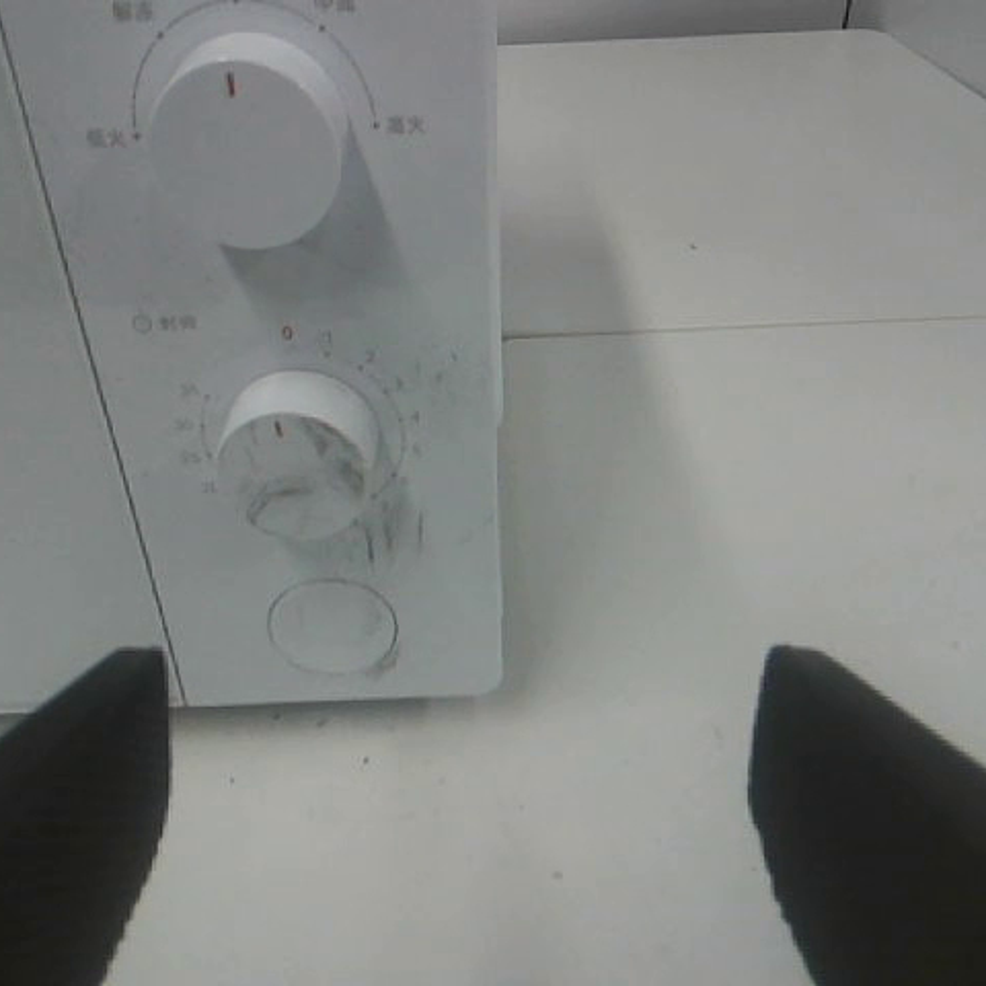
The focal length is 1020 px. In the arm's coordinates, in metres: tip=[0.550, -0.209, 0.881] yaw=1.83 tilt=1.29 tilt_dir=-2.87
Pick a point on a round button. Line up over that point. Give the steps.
Round button: pixel (333, 627)
Spot straight below the gripper: below the picture
Error right in the picture ≈ -0.036 m
Error up in the picture ≈ 0.121 m
Picture right, in the arm's axes = (cos(yaw), sin(yaw)) = (cos(1.83), sin(1.83)) = (-0.256, 0.967)
Picture up, in the arm's axes = (-sin(yaw), cos(yaw)) = (-0.967, -0.256)
Move = error right × picture right + error up × picture up = -0.036 × (-0.256, 0.967) + 0.121 × (-0.967, -0.256) = (-0.108, -0.066) m
Goal = tip + move = (0.550, -0.209) + (-0.108, -0.066) = (0.442, -0.275) m
Length of the move = √((-0.108)² + (-0.066)²) = 0.127 m
Lined up already (within 0.02 m)? 0.127 ≥ 0.02, so no
